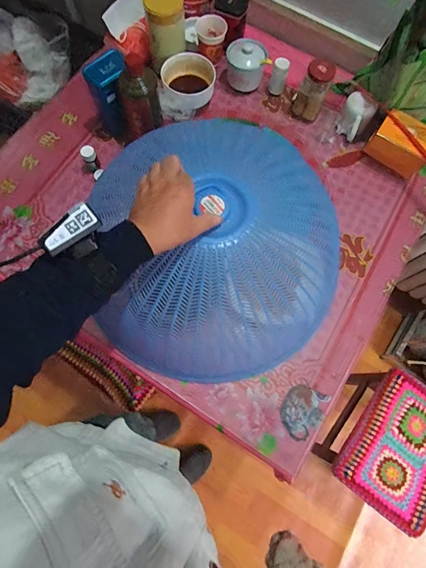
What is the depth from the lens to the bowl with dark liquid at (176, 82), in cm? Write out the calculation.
Edges: (186, 51), (186, 120)
Physical size across the line of sight ≈ 15.9 cm
Size in pixels = 120 - 51 = 69 px
Focal length ≈ 330 px
Depth = focal length · physical size / size in pixels = 330 · 15.9 / 69 = 76.0 cm
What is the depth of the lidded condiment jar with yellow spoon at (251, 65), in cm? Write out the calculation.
Edges: (248, 38), (248, 93)
Physical size across the line of sight ≈ 13.1 cm
Size in pixels = 93 - 38 = 55 px
Depth = focal length · physical size / size in pixels = 330 · 13.1 / 55 = 78.6 cm
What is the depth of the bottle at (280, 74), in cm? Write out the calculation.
Edges: (283, 57), (273, 96)
Physical size across the line of sight ≈ 9.5 cm
Size in pixels = √((283 - 273)² + (96 - 57)²) = 40 px
Depth = focal length · physical size / size in pixels = 330 · 9.5 / 40 = 78.4 cm
